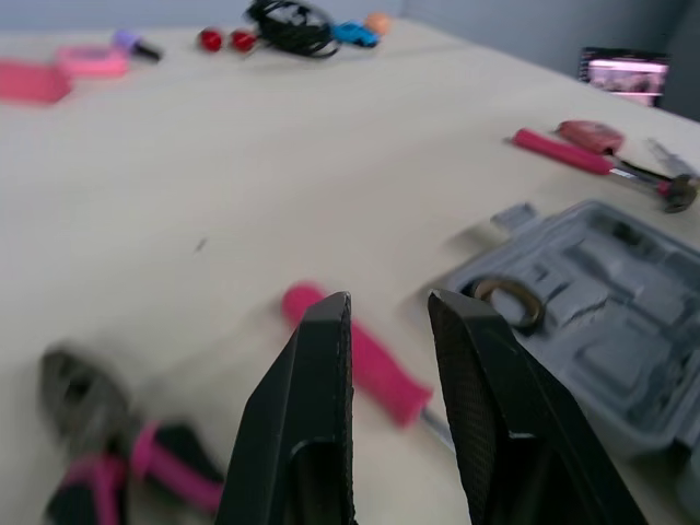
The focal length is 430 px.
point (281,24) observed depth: 22 inches.
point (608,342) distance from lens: 9 inches.
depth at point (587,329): 9 inches.
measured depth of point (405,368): 8 inches.
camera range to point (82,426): 6 inches.
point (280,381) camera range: 3 inches.
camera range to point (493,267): 10 inches.
